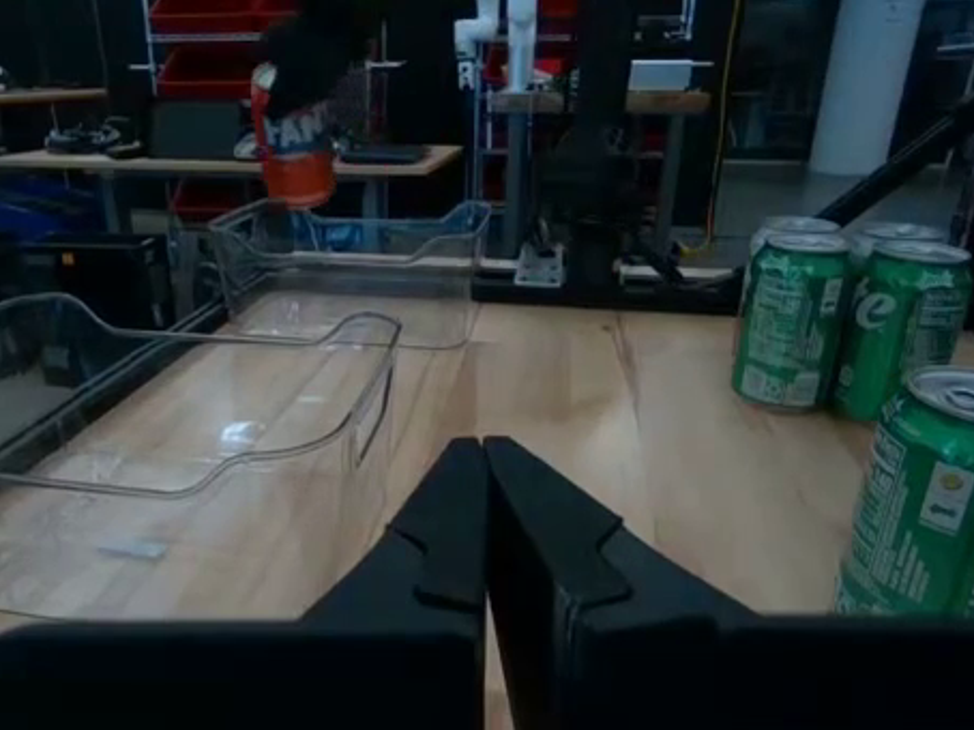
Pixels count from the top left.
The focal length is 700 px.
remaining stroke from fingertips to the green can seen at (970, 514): 11.2 centimetres.
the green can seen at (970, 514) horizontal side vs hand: Right.
